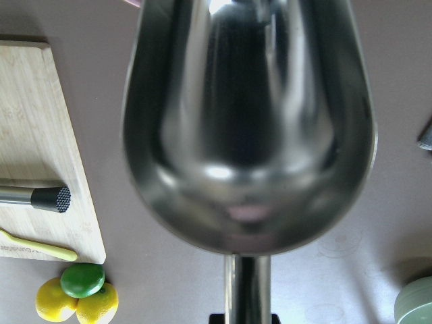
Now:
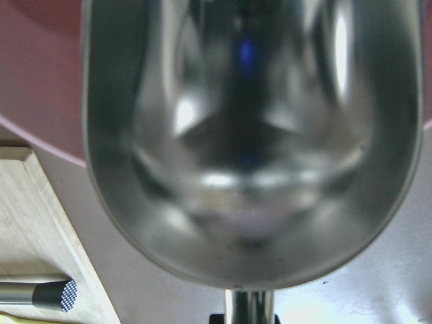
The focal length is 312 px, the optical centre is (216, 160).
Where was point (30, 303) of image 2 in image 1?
[29, 203]
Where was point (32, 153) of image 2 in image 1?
[49, 47]
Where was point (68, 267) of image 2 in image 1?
[65, 173]
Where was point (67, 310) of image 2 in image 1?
[61, 211]
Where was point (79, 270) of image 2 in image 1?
[76, 177]
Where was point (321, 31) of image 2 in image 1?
out of view
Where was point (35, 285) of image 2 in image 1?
[33, 189]
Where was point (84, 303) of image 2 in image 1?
[75, 219]
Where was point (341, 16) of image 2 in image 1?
out of view
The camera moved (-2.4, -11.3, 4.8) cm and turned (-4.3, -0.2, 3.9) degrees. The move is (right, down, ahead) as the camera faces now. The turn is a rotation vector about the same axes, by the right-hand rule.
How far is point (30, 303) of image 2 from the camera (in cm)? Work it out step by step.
In image 1: (29, 203)
Lens distortion: small
With the camera's turn undone = (29, 203) rotated by (4.3, 0.2, -3.9) degrees = (35, 192)
Disparity in y = 192 − 303 = -111 px
Pixels from centre = 192 − 160 = 32 px
Depth = (focal length × move down − pixels from centre × move ahead) ÷ disparity = (312 × (-11.3) − 32 × 4.8) ÷ (-111) = (-3525.6 − 153.6) ÷ (-111) = -3679.2 ÷ (-111) = 33.1 cm
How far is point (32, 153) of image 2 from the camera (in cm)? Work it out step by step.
In image 1: (49, 47)
Lens distortion: small
With the camera's turn undone = (49, 47) rotated by (4.3, 0.2, -3.9) degrees = (37, 32)
Disparity in y = 32 − 153 = -121 px
Pixels from centre = 32 − 160 = -128 px
Depth = (focal length × move down − pixels from centre × move ahead) ÷ disparity = (312 × (-11.3) − (-128) × 4.8) ÷ (-121) = (-3525.6 − (-614.4)) ÷ (-121) = -2911.2 ÷ (-121) = 24.1 cm
